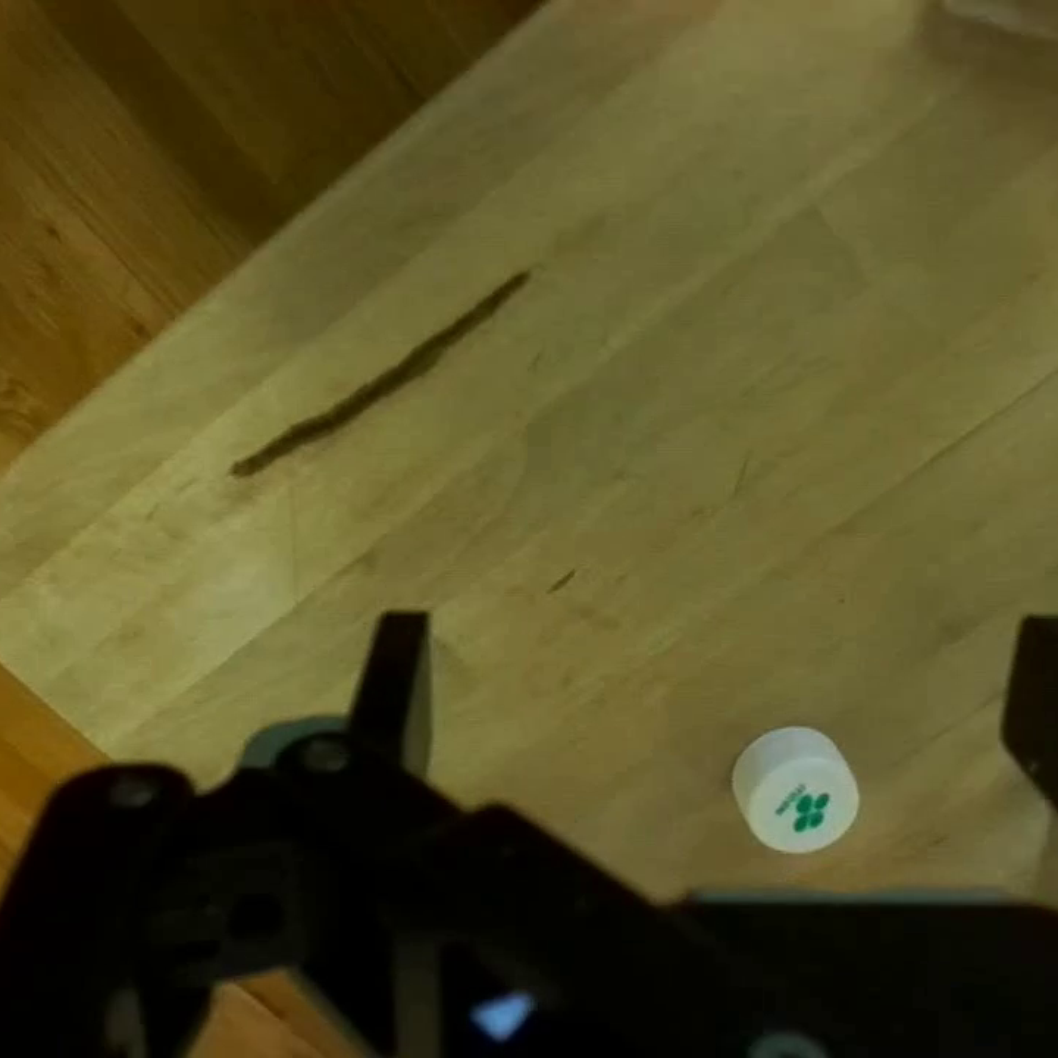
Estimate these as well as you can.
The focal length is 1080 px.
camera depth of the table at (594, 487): 10.2 in.
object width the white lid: 1.2 in.
